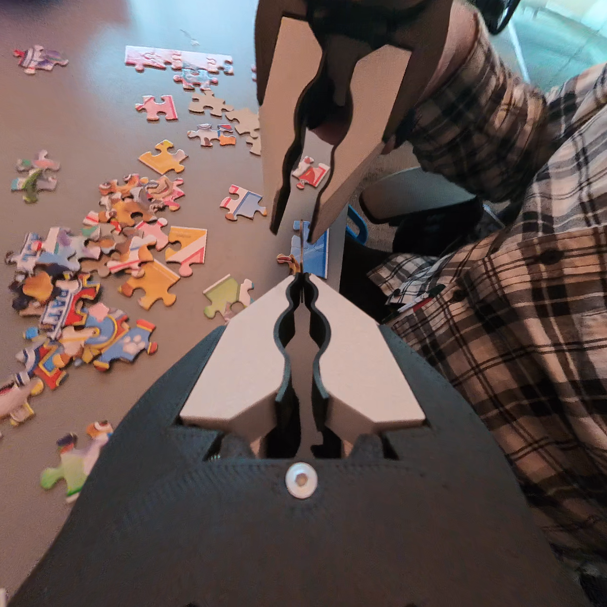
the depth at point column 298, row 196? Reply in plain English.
In this image, the depth of point column 298, row 196 is roughly 0.289 m.
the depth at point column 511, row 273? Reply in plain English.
In this image, the depth of point column 511, row 273 is roughly 0.210 m.
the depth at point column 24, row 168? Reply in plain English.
In this image, the depth of point column 24, row 168 is roughly 0.241 m.
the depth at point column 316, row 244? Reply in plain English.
In this image, the depth of point column 316, row 244 is roughly 0.269 m.
